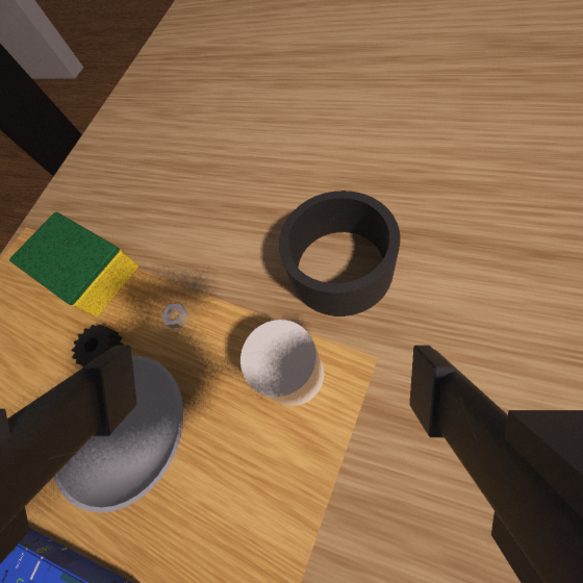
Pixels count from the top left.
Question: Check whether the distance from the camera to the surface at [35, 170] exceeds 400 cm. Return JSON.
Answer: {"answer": false}

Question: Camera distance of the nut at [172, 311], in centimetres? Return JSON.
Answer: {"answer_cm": 29.7}

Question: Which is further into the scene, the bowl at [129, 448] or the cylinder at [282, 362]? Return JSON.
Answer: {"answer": "bowl"}

